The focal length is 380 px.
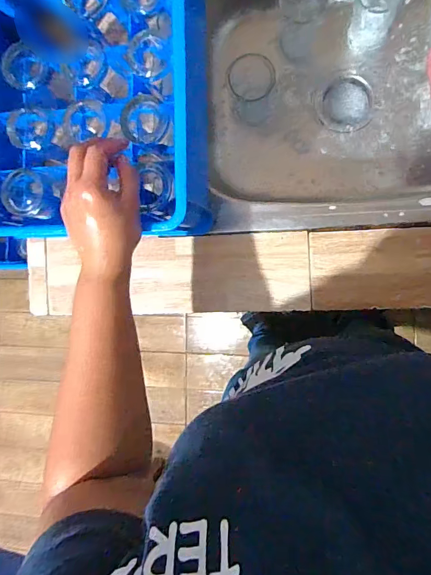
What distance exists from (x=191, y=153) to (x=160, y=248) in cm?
14.5

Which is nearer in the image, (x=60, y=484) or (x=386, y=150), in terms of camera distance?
(x=60, y=484)

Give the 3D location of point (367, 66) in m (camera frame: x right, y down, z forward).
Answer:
(0.273, -0.400, 0.622)

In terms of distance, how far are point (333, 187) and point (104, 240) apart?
1.395 feet

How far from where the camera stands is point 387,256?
1.614ft

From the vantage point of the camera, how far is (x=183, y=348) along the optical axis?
151.4cm

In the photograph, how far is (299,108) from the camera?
660 millimetres

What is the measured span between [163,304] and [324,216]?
0.854 ft

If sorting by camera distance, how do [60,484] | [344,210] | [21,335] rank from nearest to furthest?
[60,484] → [344,210] → [21,335]

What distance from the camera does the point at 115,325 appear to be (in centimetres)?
40.7

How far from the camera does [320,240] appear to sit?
51.2cm

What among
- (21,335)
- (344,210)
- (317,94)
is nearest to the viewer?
(344,210)

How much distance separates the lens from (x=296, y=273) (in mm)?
527

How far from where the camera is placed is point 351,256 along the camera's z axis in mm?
505

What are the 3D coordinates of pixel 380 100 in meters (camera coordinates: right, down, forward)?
(0.297, -0.338, 0.625)

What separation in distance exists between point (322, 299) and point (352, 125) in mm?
345

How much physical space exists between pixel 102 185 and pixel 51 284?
0.31m

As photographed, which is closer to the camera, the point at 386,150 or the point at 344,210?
the point at 344,210

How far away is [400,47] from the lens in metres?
0.60

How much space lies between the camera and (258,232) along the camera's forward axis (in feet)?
1.74

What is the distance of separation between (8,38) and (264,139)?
41.1 centimetres

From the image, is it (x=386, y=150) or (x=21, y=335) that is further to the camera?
(x=21, y=335)

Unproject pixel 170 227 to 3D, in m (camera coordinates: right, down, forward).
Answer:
(-0.047, -0.069, 0.412)
